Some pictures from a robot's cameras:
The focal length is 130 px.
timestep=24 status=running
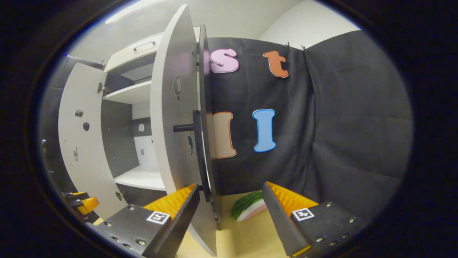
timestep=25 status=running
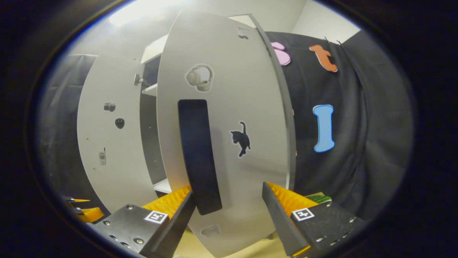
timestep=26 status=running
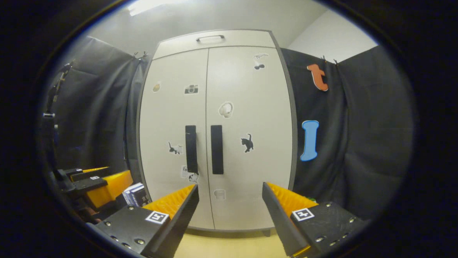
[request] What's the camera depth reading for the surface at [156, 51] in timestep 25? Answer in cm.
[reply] Roughly 34.8 cm.
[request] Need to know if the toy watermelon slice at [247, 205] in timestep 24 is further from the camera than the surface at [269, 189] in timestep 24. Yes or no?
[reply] Yes.
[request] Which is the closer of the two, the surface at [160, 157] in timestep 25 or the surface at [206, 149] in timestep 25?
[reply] The surface at [206, 149] in timestep 25.
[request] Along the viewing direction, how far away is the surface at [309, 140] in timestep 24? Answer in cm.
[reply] Roughly 73.4 cm.
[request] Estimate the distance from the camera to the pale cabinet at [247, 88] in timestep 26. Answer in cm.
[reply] Roughly 34.3 cm.
